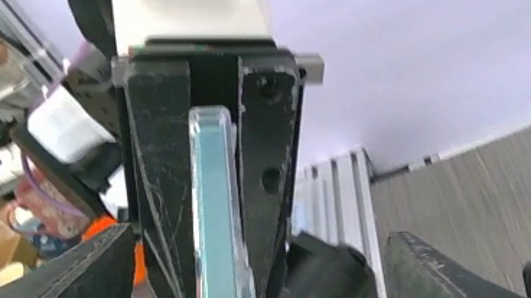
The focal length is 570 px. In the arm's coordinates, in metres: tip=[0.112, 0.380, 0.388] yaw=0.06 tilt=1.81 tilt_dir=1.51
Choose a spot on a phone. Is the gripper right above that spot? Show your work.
Phone: at (220, 292)
Where the gripper would land: (257, 244)
Offset right in the image: about -0.003 m
Offset up in the image: about -0.024 m
Image right, in the arm's axes = (cos(yaw), sin(yaw)) = (cos(0.06), sin(0.06)) = (0.998, 0.060)
Image up, in the arm's axes = (-sin(yaw), cos(yaw)) = (-0.060, 0.998)
Move = offset right * image right + offset up * image up = -0.003 * (0.998, 0.060) + (-0.024) * (-0.060, 0.998) = (-0.002, -0.024) m
New position = tip + move = (0.112, 0.380) + (-0.002, -0.024) = (0.110, 0.356) m
Distance to move = sqrt((-0.002)^2 + (-0.024)^2) = 0.024 m
Lined up (within 0.02 m)? 0.024 >= 0.02, so no
